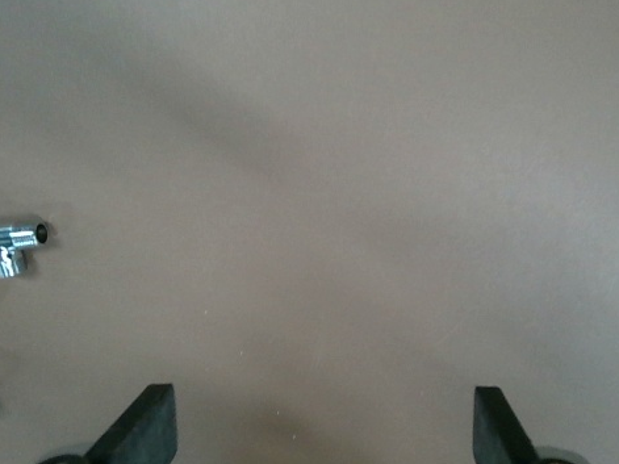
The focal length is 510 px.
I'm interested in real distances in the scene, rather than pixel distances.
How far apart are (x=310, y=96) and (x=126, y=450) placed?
0.27 m

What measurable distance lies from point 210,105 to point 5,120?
141mm

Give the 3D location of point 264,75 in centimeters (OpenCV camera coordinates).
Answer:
(-3.0, -10.7, 34.9)

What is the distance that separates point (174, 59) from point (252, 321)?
196mm

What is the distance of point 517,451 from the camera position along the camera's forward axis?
11.3 cm

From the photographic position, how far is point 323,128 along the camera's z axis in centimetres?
35.6

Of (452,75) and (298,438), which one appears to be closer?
(452,75)

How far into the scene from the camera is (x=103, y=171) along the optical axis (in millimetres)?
372

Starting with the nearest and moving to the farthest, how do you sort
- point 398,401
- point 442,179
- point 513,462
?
point 513,462 → point 442,179 → point 398,401

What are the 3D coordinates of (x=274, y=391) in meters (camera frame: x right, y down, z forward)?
(-0.027, 0.127, 0.412)

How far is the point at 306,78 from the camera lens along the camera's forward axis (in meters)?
0.35

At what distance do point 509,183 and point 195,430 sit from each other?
31.5cm

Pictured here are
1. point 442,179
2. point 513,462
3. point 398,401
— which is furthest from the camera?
point 398,401

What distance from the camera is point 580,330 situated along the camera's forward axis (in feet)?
1.27

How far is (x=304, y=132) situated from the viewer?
35.7 cm

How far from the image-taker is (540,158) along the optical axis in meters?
0.35

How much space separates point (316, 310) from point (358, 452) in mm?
133

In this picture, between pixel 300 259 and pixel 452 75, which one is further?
pixel 300 259

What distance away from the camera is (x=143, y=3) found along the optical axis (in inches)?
13.43

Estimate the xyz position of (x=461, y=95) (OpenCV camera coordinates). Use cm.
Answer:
(10.6, -9.5, 34.4)

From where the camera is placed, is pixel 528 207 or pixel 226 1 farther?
pixel 528 207

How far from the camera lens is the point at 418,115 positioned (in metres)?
0.35

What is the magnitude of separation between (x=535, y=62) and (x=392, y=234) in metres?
0.16
